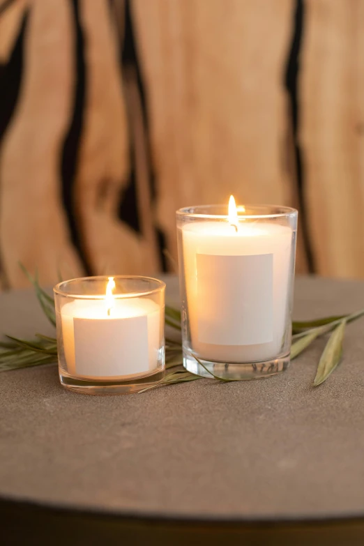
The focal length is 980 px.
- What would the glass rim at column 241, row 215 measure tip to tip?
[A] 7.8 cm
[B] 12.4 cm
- A
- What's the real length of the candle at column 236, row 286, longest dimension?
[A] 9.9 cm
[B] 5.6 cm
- A
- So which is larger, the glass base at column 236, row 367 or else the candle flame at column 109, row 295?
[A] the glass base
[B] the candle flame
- A
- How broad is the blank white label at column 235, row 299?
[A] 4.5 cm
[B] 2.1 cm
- A
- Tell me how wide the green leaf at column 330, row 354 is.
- 1.2 cm
